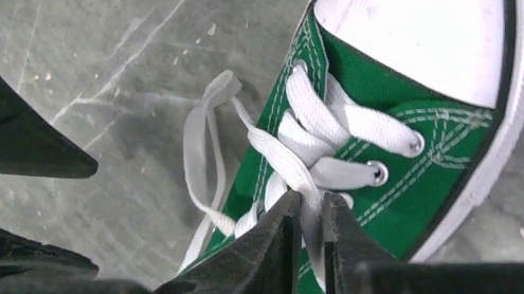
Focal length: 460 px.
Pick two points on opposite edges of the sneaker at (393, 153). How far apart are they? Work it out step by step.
Actual size: about 8.8 cm
Opposite edges: (289, 52), (462, 221)
Size in the image = sqrt((462 - 289)^2 + (221 - 52)^2) = 242 px
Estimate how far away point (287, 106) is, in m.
0.166
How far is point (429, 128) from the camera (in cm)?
15.0
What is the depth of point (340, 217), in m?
0.116
